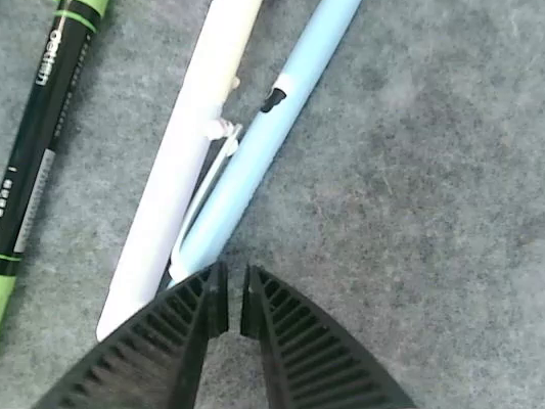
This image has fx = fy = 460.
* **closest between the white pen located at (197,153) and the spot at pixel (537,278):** white pen located at (197,153)
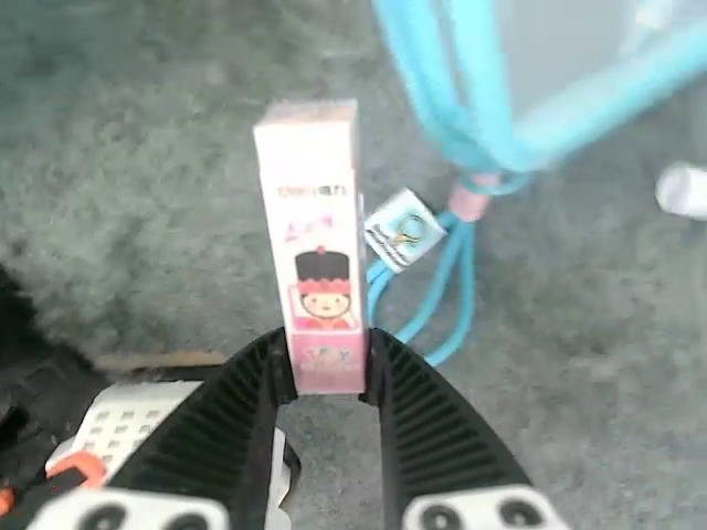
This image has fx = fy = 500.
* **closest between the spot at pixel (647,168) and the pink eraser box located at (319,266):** pink eraser box located at (319,266)
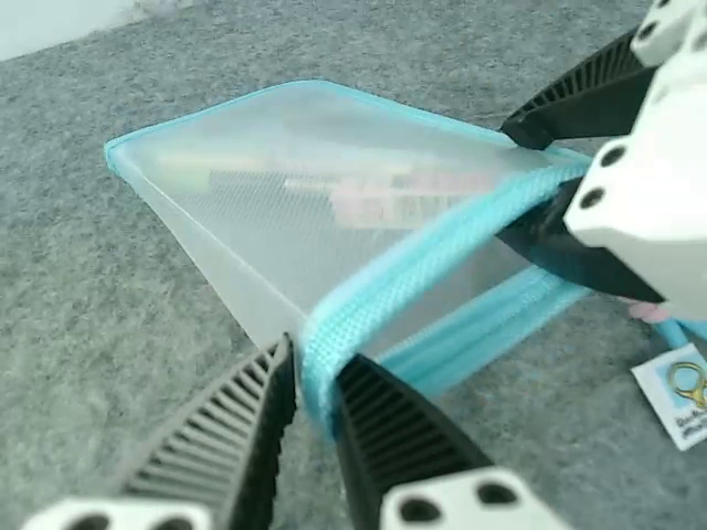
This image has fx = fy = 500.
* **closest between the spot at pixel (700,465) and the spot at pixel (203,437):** spot at pixel (203,437)
